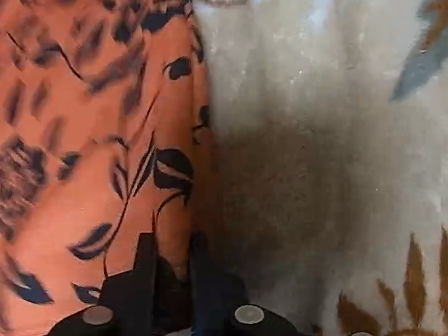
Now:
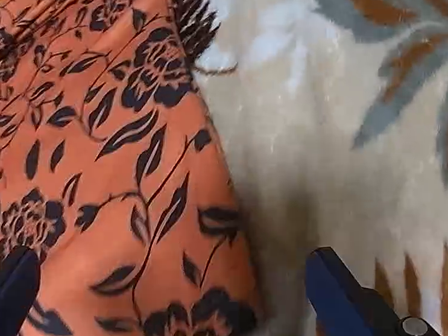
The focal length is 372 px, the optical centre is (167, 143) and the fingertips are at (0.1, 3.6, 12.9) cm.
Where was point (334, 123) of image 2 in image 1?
[369, 68]
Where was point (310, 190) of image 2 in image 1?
[338, 145]
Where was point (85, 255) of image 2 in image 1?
[64, 210]
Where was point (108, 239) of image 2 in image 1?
[87, 192]
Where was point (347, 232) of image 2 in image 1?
[380, 199]
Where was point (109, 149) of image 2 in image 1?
[94, 89]
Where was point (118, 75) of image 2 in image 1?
[108, 6]
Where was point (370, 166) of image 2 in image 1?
[409, 124]
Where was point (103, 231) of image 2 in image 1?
[83, 183]
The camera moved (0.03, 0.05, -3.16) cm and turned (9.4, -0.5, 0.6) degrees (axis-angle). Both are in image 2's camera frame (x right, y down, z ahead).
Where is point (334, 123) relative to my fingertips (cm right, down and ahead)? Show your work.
Match in image 1: (369, 68)
Lens distortion: too large to triangulate
Estimated depth: about 16.1 cm
Right of the camera: about 7.8 cm
Down from the camera: about -0.9 cm
Offset = (right, down, depth) - fingertips = (7.8, -0.9, 16.1) - (0.1, 3.6, 12.9) = (7.7, -4.5, 3.2) cm
Between the fingers? no
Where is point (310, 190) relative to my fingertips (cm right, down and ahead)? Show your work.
Match in image 1: (338, 145)
Lens distortion: too large to triangulate
Estimated depth: about 15.9 cm
Right of the camera: about 6.5 cm
Down from the camera: about 2.1 cm
Offset = (right, down, depth) - fingertips = (6.5, 2.1, 15.9) - (0.1, 3.6, 12.9) = (6.4, -1.5, 3.0) cm
Between the fingers? no
